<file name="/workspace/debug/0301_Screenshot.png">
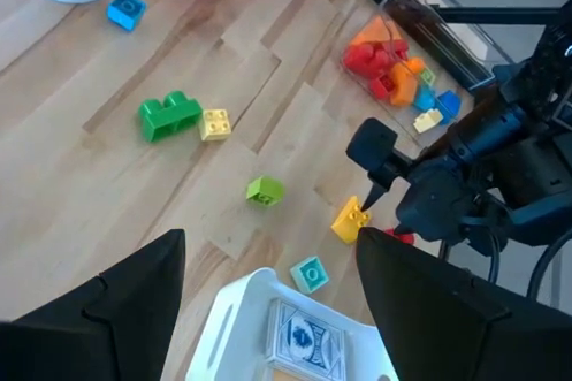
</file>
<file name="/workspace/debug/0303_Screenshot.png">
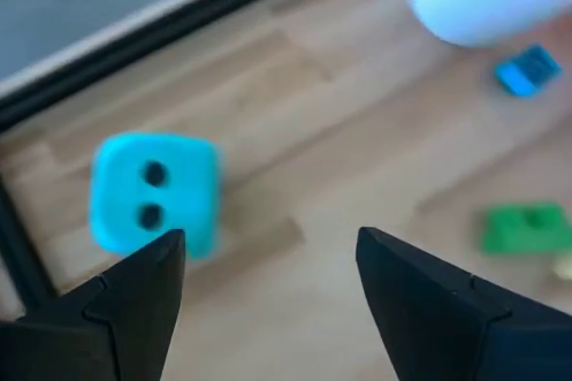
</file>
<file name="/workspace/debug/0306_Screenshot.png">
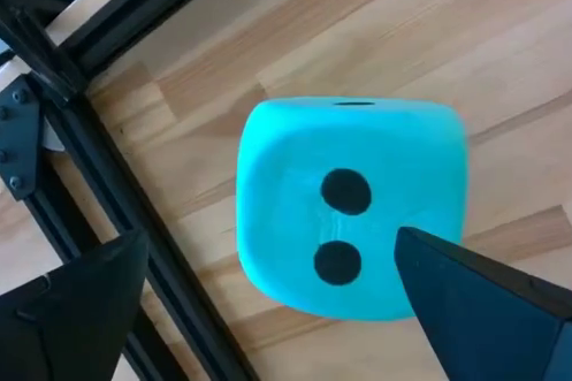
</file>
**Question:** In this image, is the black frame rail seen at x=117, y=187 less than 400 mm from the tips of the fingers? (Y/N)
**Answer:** Y

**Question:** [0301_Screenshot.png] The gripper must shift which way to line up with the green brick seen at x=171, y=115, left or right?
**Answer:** left

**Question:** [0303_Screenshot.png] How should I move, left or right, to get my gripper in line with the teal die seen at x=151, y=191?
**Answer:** left

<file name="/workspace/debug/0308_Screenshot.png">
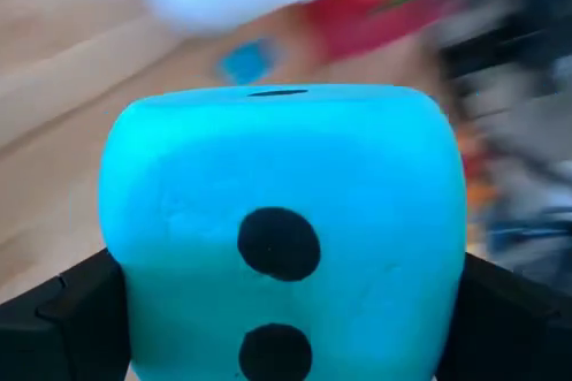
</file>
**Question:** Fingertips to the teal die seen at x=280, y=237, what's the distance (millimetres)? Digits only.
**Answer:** 40

